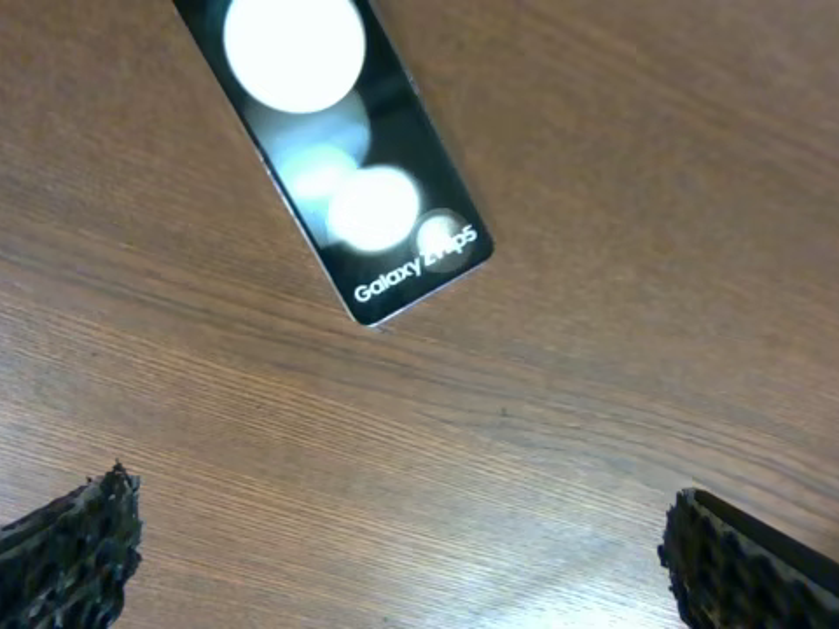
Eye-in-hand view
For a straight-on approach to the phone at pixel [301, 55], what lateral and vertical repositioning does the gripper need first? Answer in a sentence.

Before approaching the phone, the arm must first move 4.7 centimetres left and 6.6 centimetres up.

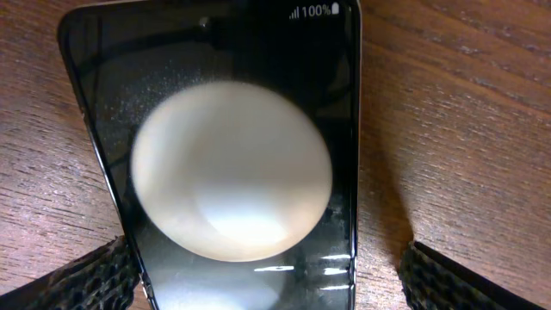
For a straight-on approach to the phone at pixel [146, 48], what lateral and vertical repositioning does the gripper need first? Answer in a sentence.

Before approaching the phone, the arm must first move 3.2 centimetres left and 6.5 centimetres up.

